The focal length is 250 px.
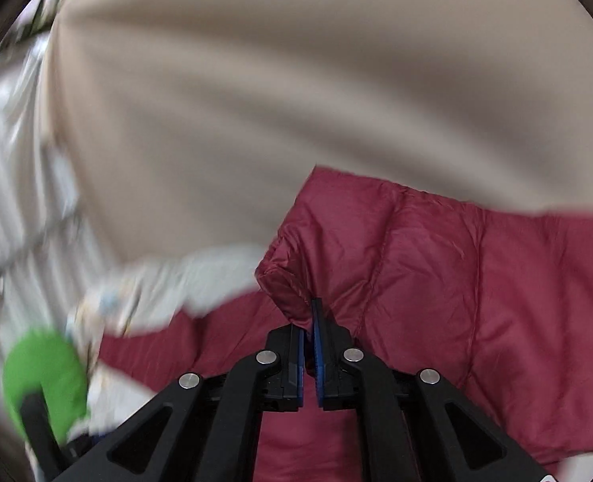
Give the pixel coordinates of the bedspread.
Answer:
(163,290)

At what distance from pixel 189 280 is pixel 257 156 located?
0.36 meters

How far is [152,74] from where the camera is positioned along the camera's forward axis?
23.0 centimetres

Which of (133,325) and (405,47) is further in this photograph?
(133,325)

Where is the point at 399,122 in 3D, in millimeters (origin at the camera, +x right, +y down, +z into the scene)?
(93, -109, 192)

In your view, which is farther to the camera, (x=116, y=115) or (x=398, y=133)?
(x=116, y=115)

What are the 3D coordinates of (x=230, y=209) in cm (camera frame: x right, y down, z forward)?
(-10.4, -4.9, 37.8)

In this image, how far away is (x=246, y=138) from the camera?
10.44 inches

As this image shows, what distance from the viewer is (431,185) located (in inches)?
8.94

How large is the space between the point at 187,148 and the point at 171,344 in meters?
0.34

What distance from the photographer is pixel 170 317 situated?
1.608ft

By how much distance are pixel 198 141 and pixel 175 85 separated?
3.42 inches

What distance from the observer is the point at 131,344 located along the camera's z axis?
0.46 m

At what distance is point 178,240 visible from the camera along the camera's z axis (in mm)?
525

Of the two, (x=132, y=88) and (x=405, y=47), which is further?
(x=132, y=88)

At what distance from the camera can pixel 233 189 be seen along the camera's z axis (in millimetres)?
339

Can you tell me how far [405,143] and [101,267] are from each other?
0.83 metres

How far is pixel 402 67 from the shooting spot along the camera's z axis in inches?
6.07
